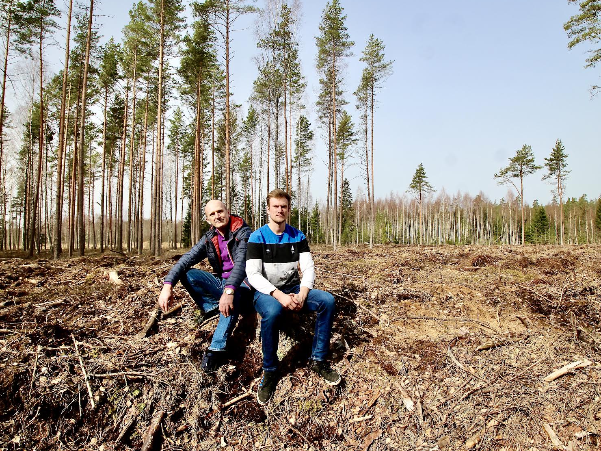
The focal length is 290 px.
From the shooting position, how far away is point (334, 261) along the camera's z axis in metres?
8.26

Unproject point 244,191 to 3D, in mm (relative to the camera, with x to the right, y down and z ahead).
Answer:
(-6837, -4215, 36294)

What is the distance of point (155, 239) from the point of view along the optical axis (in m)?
15.9

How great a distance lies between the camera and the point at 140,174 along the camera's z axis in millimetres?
22600

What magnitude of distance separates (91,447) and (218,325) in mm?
1375

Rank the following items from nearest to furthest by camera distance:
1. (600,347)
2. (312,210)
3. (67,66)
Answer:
(600,347)
(67,66)
(312,210)

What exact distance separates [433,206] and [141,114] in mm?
47140

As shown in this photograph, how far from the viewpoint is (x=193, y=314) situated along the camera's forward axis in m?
3.99

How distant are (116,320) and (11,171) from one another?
111 ft

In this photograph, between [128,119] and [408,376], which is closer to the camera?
[408,376]

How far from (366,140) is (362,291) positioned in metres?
17.7

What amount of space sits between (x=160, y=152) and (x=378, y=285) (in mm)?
13895

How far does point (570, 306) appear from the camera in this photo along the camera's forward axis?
4.07 meters

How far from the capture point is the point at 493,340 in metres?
3.48

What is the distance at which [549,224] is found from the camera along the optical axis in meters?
43.8

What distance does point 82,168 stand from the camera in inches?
525

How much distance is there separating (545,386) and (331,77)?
19.0 metres

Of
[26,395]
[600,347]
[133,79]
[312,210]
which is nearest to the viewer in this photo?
[26,395]

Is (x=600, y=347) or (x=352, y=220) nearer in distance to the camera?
(x=600, y=347)

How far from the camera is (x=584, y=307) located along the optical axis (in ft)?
13.2

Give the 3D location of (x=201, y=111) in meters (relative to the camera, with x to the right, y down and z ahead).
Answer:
(-6.23, -7.18, 18.62)

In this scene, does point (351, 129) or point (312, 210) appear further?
point (312, 210)

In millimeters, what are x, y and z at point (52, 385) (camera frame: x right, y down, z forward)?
(-2271, 1466, 2758)
